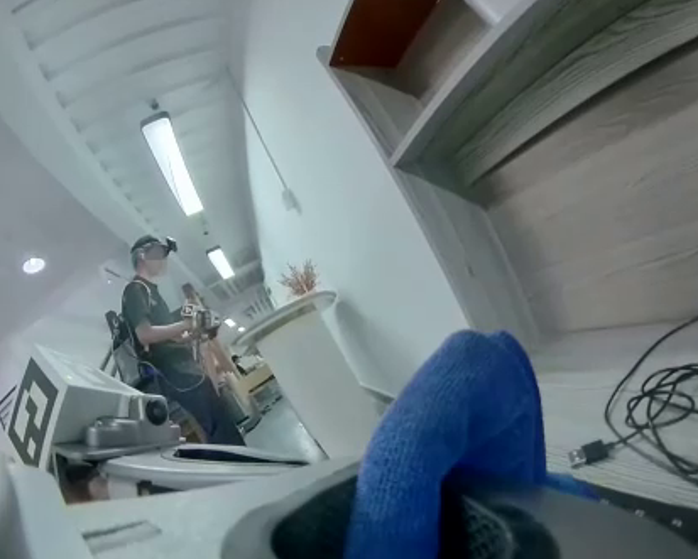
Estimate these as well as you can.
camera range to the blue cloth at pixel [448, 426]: 7 cm
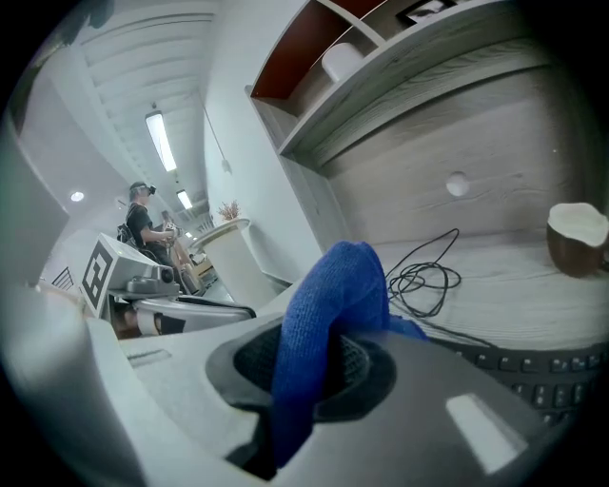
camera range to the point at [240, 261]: 97 cm
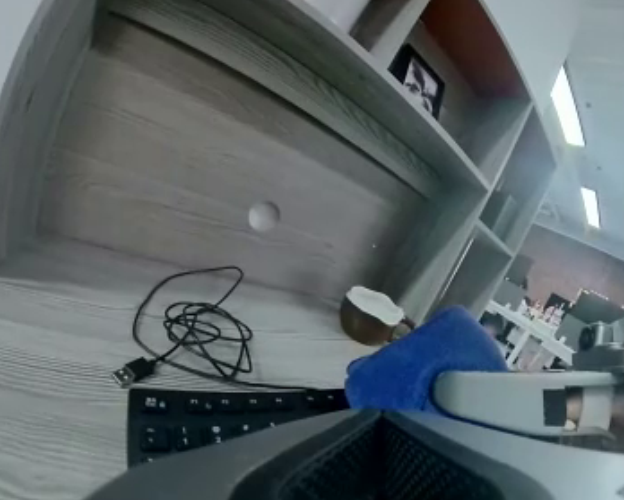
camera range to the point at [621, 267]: 283 cm
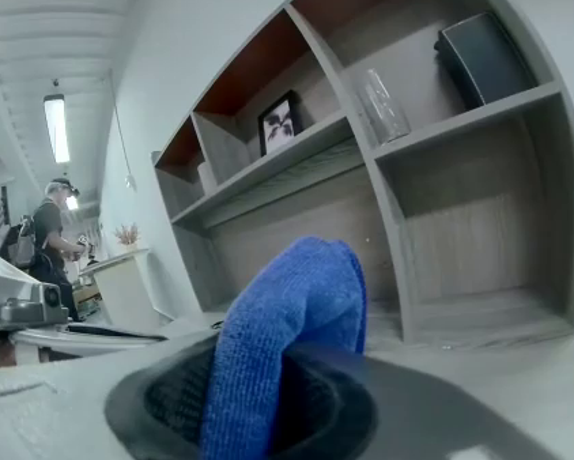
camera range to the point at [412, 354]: 25 cm
